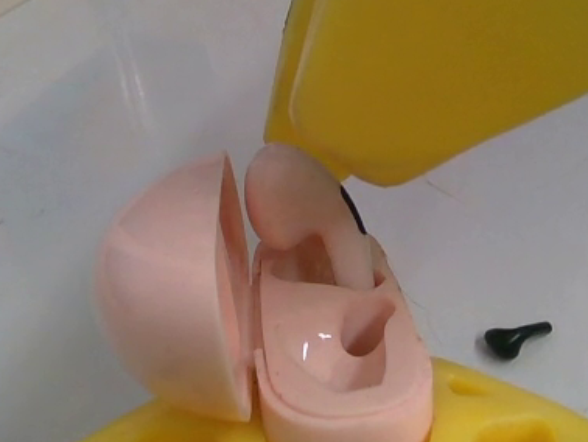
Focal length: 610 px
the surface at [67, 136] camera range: 17 in
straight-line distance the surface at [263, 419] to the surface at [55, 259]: 12 in
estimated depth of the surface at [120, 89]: 19 in
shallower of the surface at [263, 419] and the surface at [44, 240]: the surface at [263, 419]
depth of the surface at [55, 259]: 14 in
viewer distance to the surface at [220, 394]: 3 in
